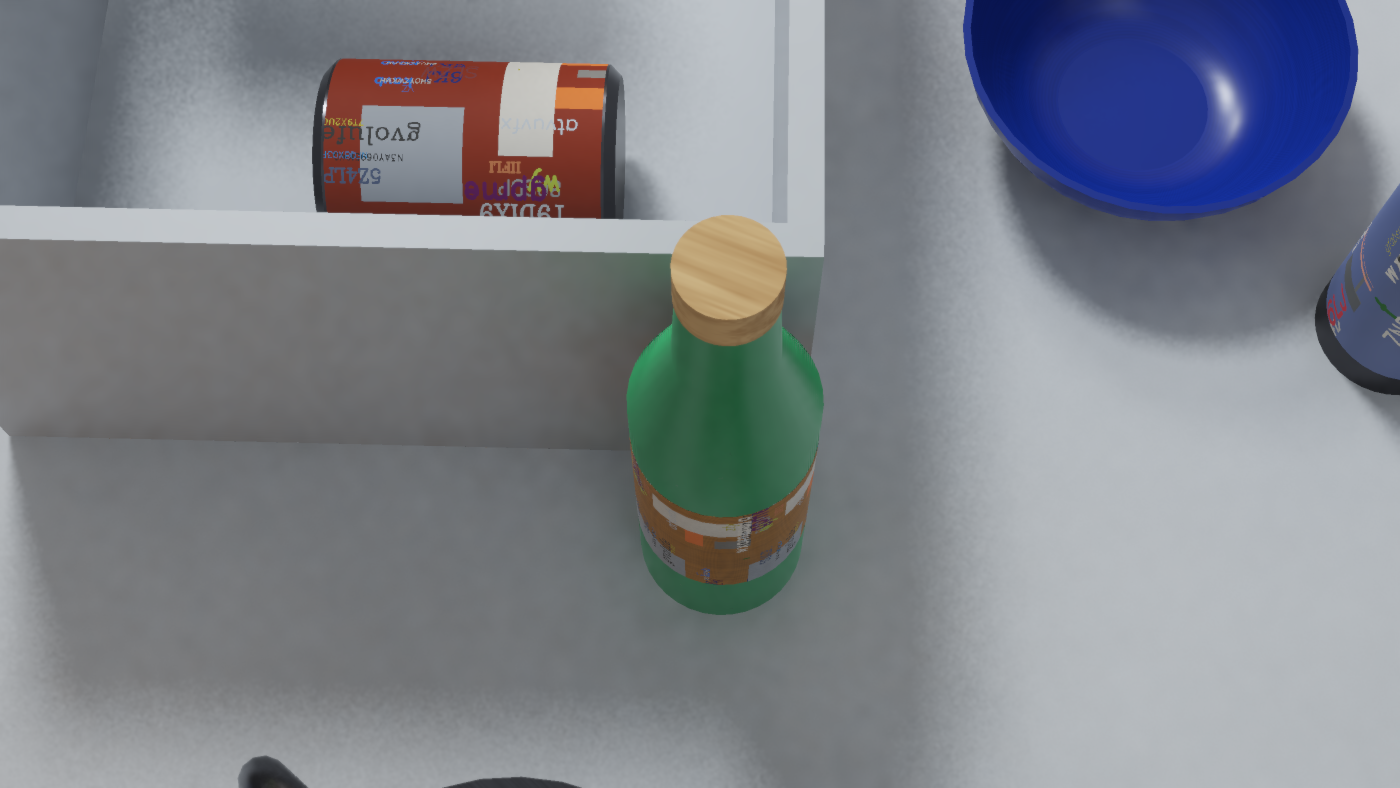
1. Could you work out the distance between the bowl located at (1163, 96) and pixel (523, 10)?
~265mm
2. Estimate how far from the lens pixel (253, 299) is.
~591mm
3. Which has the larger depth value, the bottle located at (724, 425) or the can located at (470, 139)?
the can
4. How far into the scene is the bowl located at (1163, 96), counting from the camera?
~763mm
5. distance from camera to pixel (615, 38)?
~775mm
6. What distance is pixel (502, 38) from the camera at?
~775mm
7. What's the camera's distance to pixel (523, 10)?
~780mm
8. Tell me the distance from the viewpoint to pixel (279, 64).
~771mm
